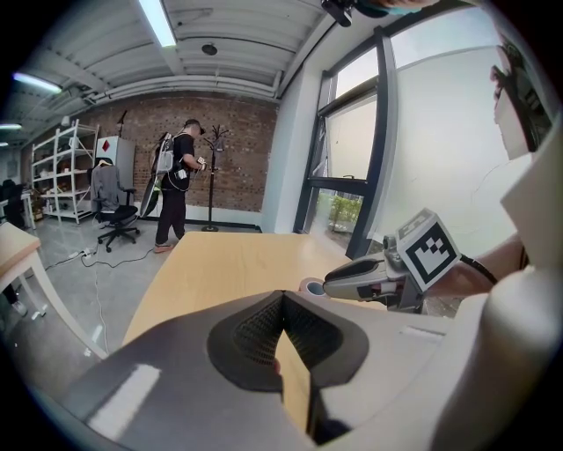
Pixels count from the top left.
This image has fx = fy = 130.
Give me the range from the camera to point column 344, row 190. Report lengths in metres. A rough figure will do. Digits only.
1.0
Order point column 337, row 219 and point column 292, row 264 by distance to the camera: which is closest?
point column 292, row 264
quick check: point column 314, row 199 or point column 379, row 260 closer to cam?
point column 379, row 260
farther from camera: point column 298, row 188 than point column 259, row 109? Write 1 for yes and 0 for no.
0
